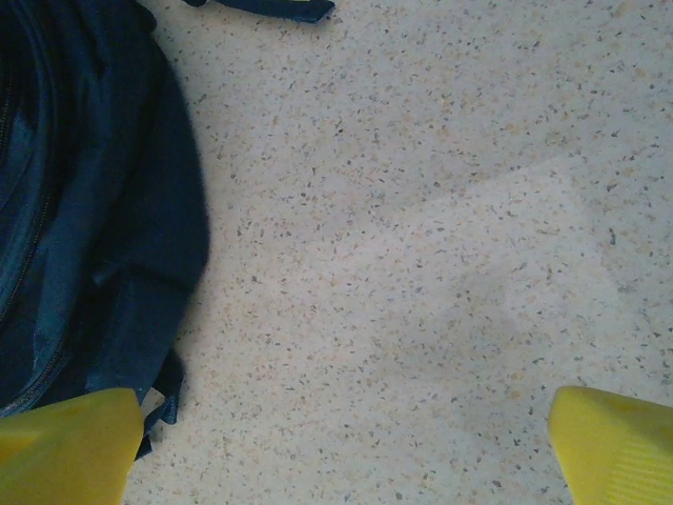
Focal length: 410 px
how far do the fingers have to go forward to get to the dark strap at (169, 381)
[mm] 127
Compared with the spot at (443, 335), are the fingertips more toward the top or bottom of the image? bottom
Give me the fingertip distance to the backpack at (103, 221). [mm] 175
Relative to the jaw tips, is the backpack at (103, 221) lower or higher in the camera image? higher
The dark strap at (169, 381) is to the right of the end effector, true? no
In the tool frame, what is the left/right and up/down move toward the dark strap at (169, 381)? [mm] 107 to the left and 111 down
